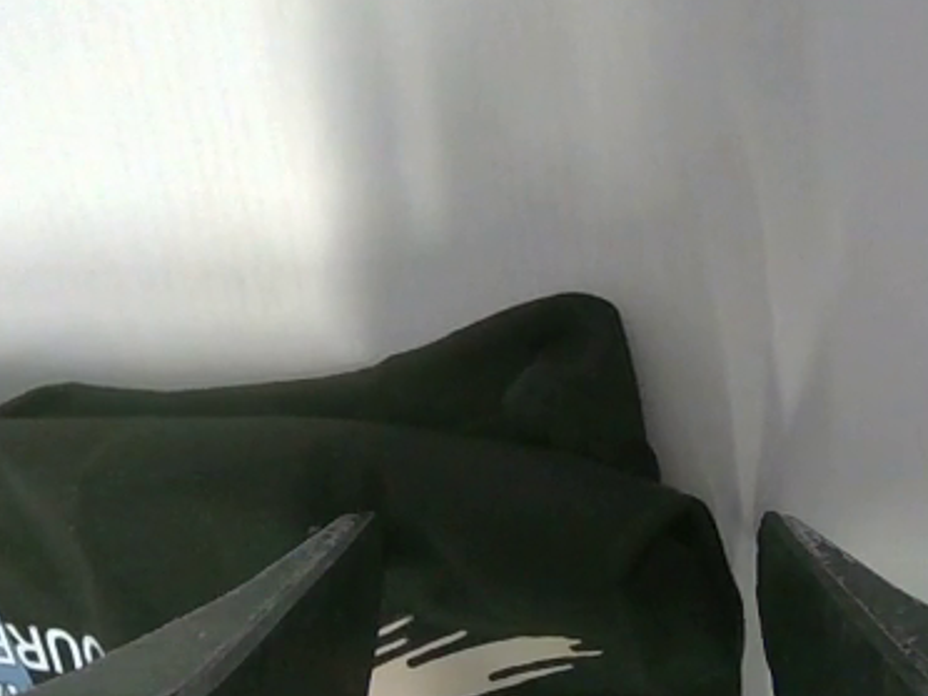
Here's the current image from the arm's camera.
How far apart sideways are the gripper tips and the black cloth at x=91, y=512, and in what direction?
3.6 inches to the left.
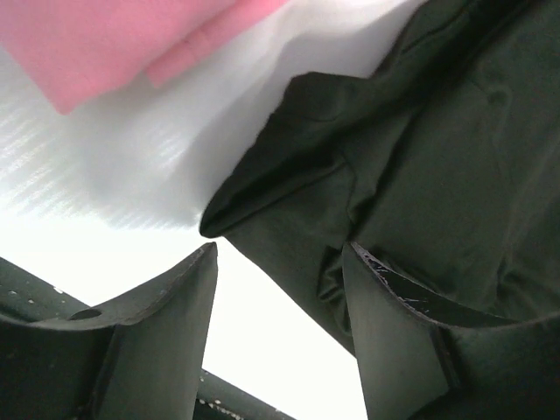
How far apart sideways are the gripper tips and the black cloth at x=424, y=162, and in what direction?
3.0 inches to the right.
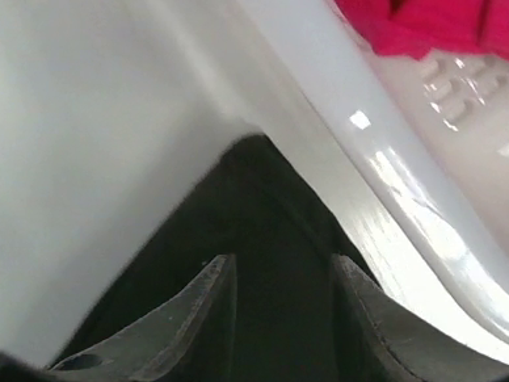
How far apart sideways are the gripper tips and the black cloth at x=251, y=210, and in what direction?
0.5 inches to the left.
